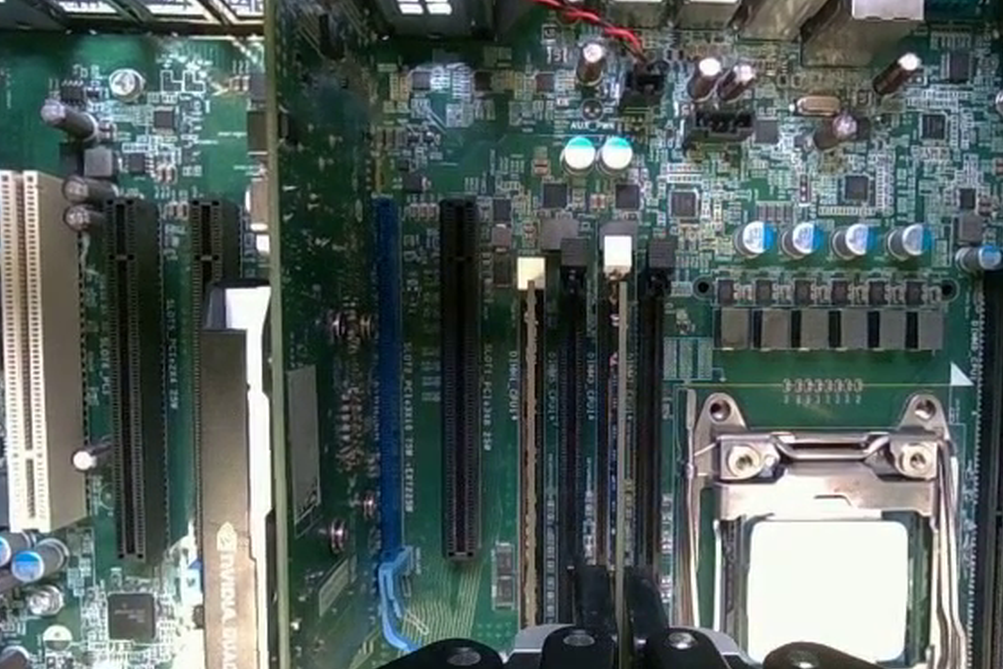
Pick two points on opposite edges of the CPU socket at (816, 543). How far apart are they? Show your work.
True span: about 7.3 cm
Endpoints: (688, 543), (959, 543)
Span in the image = 959 - 688 = 271 px
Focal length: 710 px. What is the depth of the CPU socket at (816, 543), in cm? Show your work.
Distance = focal length * true span / span in the image = 710 * 7.3 / 271 = 19.1 cm
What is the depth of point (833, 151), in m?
0.185
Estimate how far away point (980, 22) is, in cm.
18.5
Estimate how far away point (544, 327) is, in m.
0.182
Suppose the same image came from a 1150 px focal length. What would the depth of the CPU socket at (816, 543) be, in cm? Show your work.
Distance = focal length * true span / span in the image = 1150 * 7.3 / 271 = 31.0 cm
